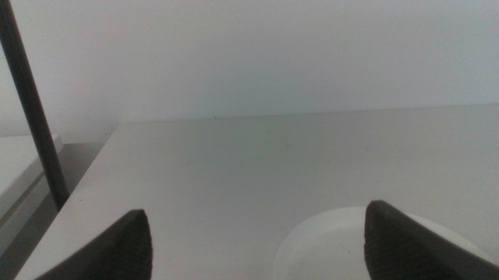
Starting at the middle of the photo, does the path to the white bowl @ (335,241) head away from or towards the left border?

away from

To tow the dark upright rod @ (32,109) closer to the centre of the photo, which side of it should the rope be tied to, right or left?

right

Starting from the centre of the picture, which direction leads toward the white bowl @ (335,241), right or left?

right

